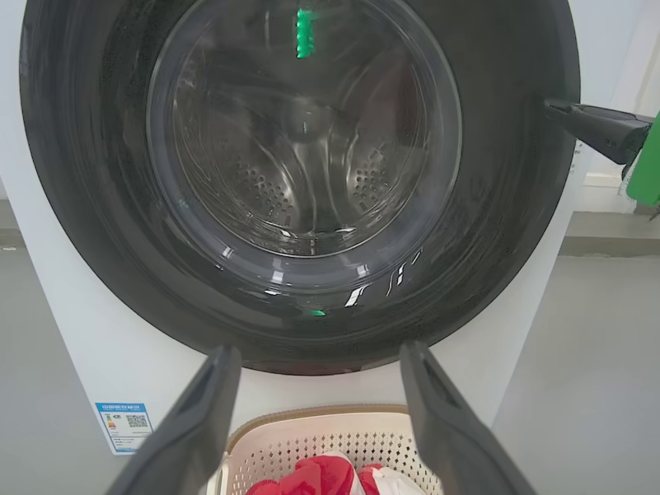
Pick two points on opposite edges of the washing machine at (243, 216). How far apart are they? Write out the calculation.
Physical size ≈ 57.1 cm
Endpoints: (20, 227), (572, 200)
Size in the image = √((572 - 20)² + (227 - 200)²) = 553 px
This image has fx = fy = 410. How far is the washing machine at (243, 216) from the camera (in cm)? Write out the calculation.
Distance = focal length × physical size / size in the image = 410 × 57.1 / 553 = 42.3 cm
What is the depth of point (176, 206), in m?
0.416
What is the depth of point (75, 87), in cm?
31.6
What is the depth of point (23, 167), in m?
0.366
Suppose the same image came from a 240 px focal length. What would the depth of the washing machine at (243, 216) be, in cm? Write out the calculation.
Distance = focal length × physical size / size in the image = 240 × 57.1 / 553 = 24.8 cm
